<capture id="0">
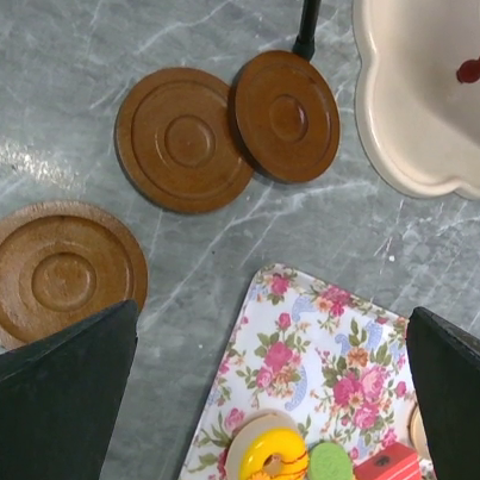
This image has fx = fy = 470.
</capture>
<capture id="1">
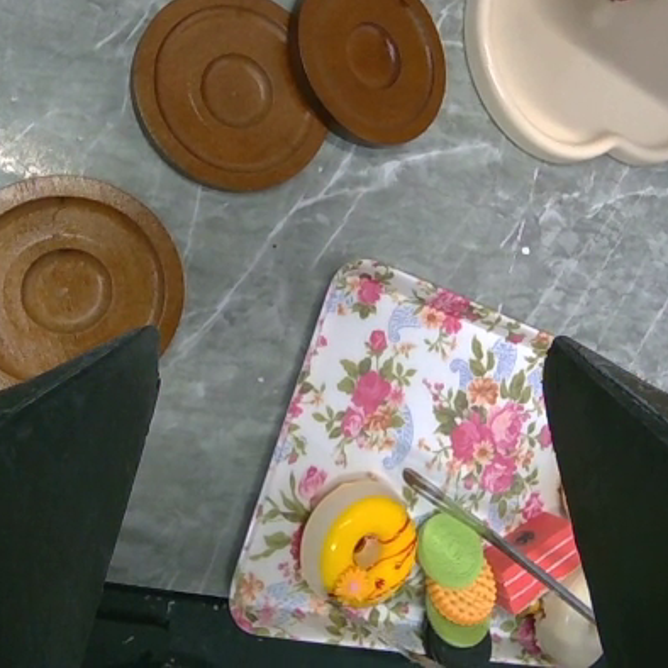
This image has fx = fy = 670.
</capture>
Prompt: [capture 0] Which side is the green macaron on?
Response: Right.

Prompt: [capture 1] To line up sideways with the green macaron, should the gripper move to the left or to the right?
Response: Right.

